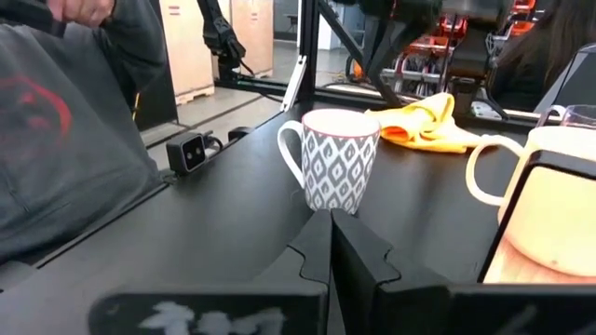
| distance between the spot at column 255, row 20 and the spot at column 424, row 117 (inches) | 149 |
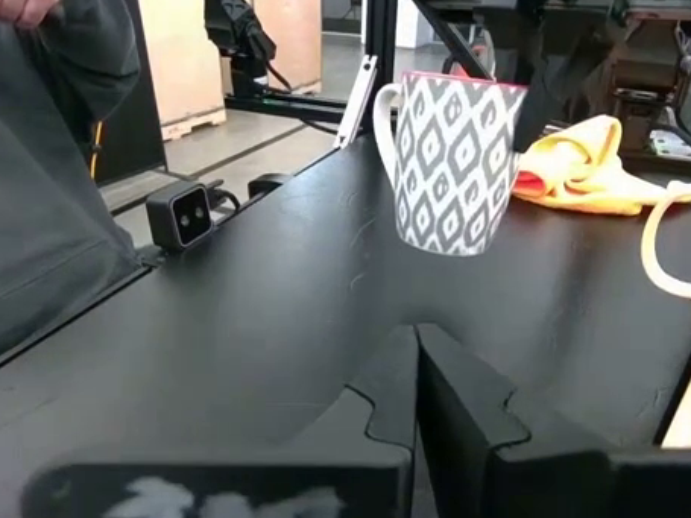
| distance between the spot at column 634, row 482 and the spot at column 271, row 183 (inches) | 21 |
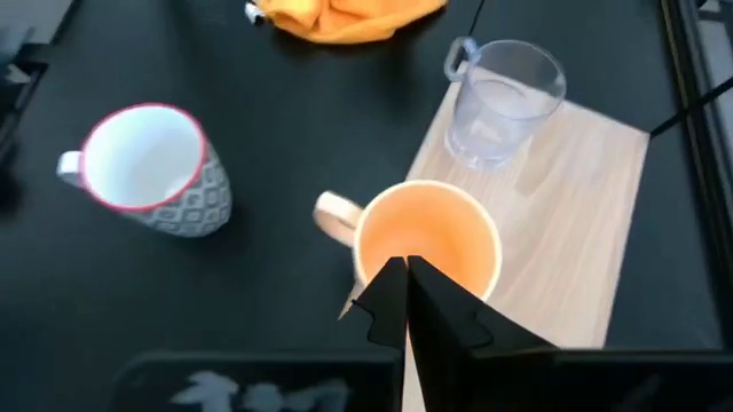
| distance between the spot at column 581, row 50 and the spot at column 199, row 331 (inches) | 21 |
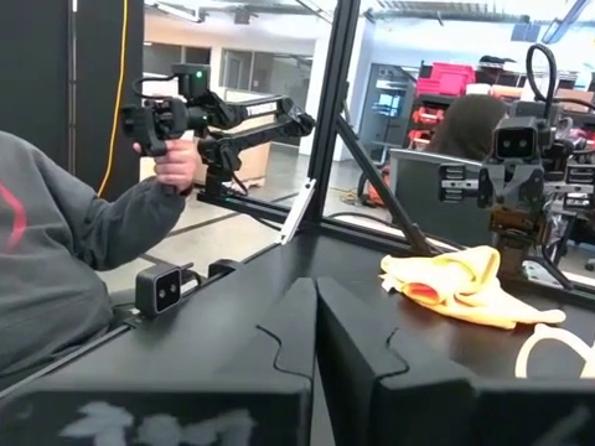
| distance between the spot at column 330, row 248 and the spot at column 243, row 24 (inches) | 182 |
